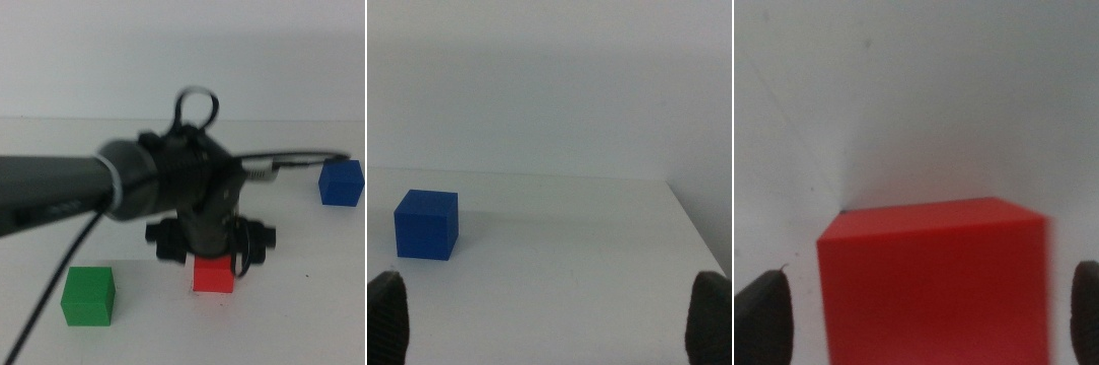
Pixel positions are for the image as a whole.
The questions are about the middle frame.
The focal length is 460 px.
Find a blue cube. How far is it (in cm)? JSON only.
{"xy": [426, 224], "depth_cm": 43.5}
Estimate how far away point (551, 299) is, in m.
0.41
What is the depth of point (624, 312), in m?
0.40
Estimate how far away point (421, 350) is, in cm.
34.5
